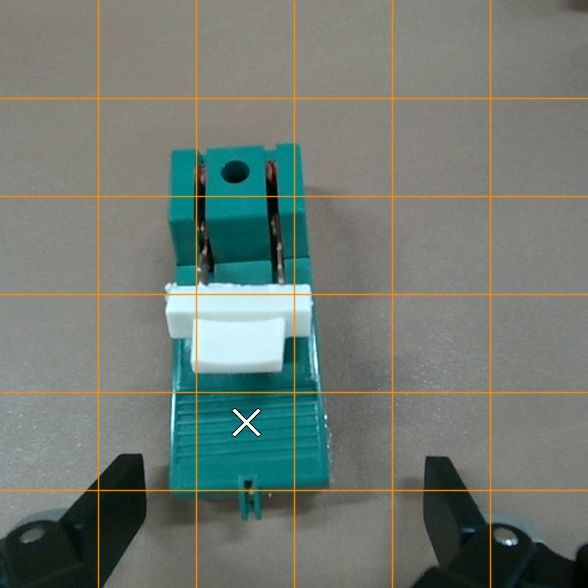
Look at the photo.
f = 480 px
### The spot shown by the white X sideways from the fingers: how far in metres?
0.008 m to the left

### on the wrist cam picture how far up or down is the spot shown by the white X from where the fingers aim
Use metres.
0.031 m up

